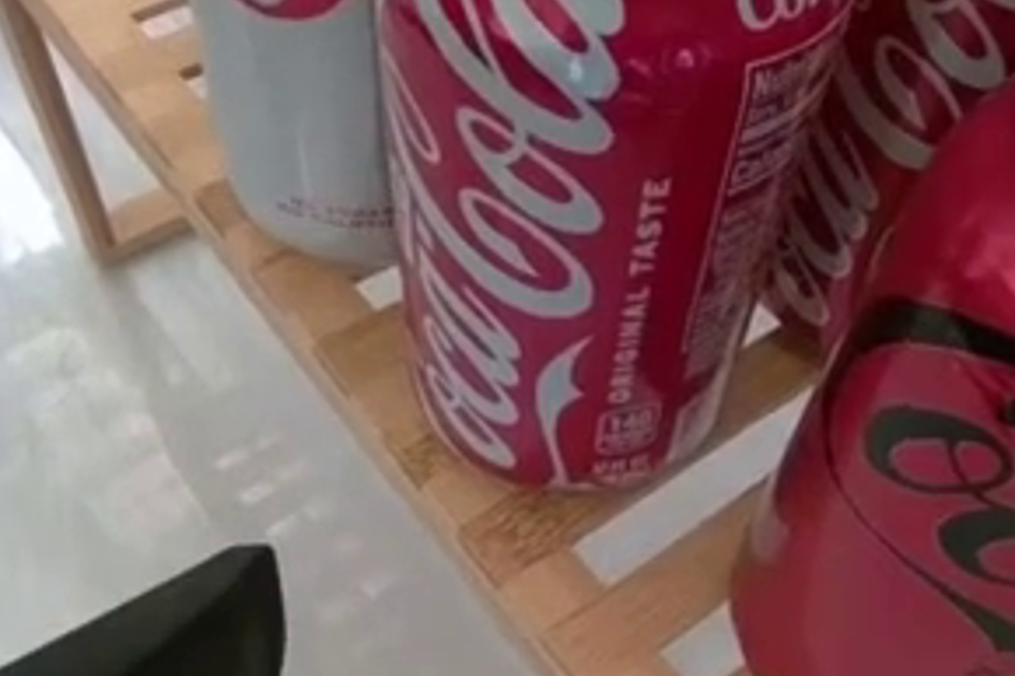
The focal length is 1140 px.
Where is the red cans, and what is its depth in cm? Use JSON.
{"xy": [610, 148], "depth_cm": 14.1}
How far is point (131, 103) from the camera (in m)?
0.278
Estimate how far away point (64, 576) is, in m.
0.390
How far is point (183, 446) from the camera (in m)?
0.422
